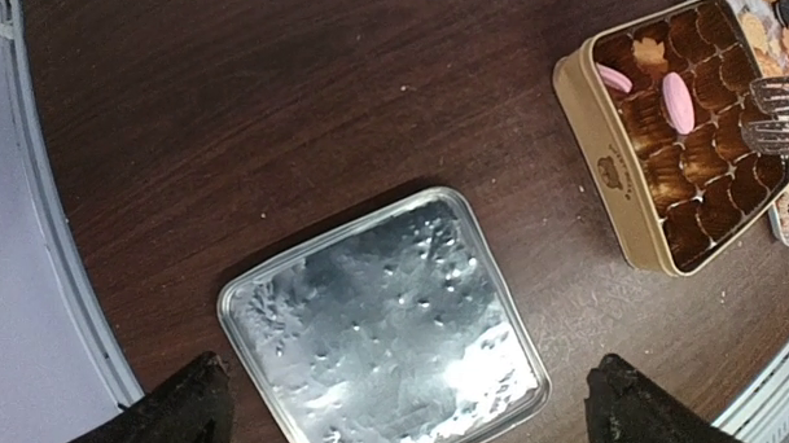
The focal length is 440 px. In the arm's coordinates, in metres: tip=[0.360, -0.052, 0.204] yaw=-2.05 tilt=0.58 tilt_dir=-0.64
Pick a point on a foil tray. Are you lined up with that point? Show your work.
Foil tray: at (377, 334)
Going straight down, the gripper lands at: (379, 282)
Error right in the image ≈ -0.001 m
Error up in the image ≈ -0.037 m
Image right, in the arm's axes = (cos(yaw), sin(yaw)) = (cos(-2.05), sin(-2.05)) = (-0.461, -0.887)
Image up, in the arm's axes = (-sin(yaw), cos(yaw)) = (0.887, -0.461)
Move = error right × image right + error up × image up = -0.001 × (-0.461, -0.887) + (-0.037) × (0.887, -0.461) = (-0.032, 0.018) m
Target = tip + move = (0.360, -0.052) + (-0.032, 0.018) = (0.328, -0.034) m
Distance to move = √((-0.032)² + 0.018²) = 0.037 m
Lined up (within 0.02 m)? 0.037 ≥ 0.02, so no
